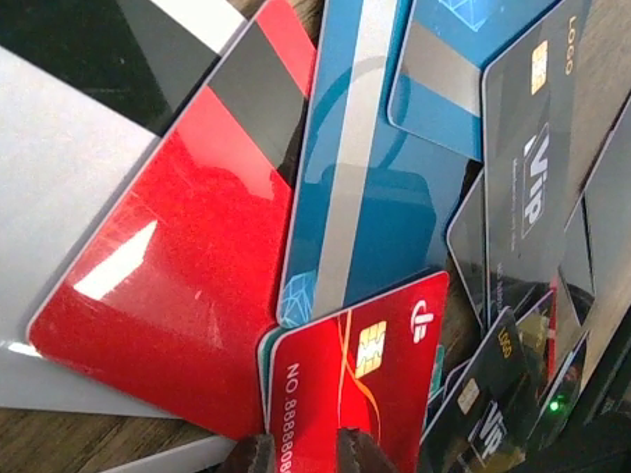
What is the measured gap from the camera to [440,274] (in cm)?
12.5

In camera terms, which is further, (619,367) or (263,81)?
(619,367)

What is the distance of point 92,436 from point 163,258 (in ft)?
0.08

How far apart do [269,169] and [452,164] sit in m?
0.05

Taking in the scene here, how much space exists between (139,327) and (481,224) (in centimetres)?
9.3

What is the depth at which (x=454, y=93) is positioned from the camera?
0.11m

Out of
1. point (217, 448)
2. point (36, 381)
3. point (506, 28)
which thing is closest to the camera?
point (36, 381)

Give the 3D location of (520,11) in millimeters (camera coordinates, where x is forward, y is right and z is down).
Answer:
(123, 45, -49)

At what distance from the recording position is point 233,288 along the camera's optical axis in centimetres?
8.0

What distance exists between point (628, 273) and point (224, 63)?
31.2 cm

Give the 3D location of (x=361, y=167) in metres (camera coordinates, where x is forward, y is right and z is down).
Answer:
(0.095, 0.008, -0.012)

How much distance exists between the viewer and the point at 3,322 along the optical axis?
0.187 feet

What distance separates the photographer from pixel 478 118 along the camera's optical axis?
0.399 feet

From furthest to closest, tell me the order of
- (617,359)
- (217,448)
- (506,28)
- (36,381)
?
1. (617,359)
2. (506,28)
3. (217,448)
4. (36,381)

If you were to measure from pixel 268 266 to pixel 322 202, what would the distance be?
0.046ft

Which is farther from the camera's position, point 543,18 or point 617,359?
point 617,359

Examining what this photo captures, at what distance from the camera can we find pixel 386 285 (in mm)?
110

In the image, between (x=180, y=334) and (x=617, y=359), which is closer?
(x=180, y=334)

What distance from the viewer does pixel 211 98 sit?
0.227ft

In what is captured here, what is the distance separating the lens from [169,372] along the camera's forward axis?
75mm

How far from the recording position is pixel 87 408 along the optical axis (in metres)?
0.07

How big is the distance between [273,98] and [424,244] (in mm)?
55

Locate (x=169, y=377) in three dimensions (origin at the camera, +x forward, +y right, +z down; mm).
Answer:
(75, -21, 20)
